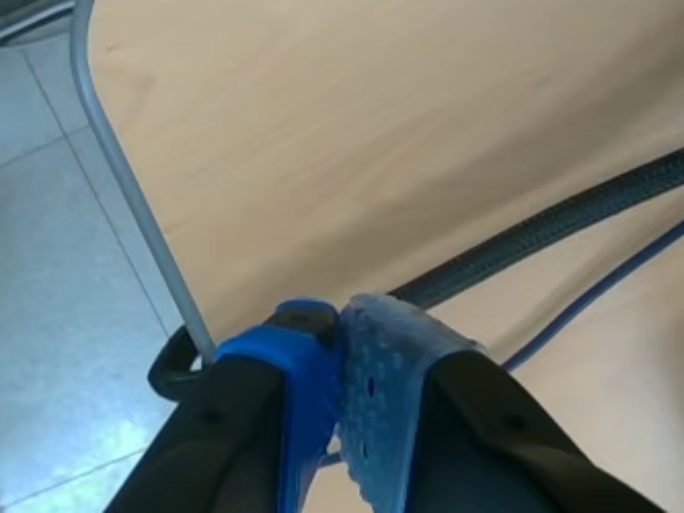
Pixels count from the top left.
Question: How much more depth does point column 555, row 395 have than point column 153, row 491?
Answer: 30.8 cm

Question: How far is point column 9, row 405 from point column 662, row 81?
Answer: 95.0 cm

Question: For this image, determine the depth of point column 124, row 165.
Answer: 32.6 cm

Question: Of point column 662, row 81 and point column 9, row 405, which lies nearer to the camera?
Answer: point column 662, row 81

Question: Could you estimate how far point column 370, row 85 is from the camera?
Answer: 33.3 cm

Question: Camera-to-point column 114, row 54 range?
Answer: 31.4 cm

